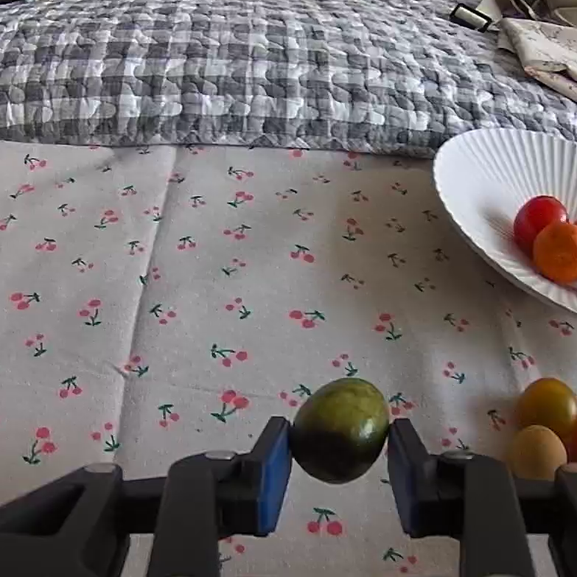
**Would pushing the dark green fruit located at (341, 426) away from the red fruit located at (541, 210) send it rightward in this image?
a: yes
b: no**
b

**In image pixels, stepping by dx = x of the red fruit located at (541, 210) minus x of the dark green fruit located at (341, 426) moves you which way, right or left?
a: left
b: right**
b

**If the gripper is at the image centre, which way, right or left, must it move in the image to reach the white ribbed bowl located at (488, 170)?
a: right
b: left**
a

**A robot must accept the correct claim about distance to the camera. Which does it accept: the dark green fruit located at (341, 426) is nearer or the red fruit located at (541, 210) is nearer?
a: the dark green fruit is nearer
b: the red fruit is nearer**
a

**After spinning the image a full circle, would the cherry-print cloth located at (63, 306) lie right or left of centre?
a: left
b: right**
a

